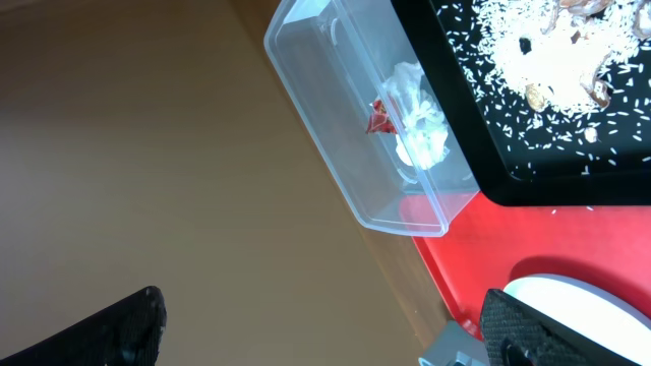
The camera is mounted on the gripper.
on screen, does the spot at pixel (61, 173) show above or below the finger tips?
In the image, the spot at pixel (61, 173) is above the finger tips.

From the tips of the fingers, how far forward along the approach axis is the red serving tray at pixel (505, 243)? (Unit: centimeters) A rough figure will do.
Still 29 cm.

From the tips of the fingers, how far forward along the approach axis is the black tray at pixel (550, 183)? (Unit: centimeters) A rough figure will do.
Still 24 cm.

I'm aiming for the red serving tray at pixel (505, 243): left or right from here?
Should be right.

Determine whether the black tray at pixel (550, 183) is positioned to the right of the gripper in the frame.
yep

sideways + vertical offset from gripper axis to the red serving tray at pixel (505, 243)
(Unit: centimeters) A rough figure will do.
Go 24 cm right and 18 cm down.

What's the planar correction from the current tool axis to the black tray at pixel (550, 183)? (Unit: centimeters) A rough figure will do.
Move the gripper 23 cm right and 7 cm down.

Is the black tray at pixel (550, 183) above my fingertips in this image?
Yep.

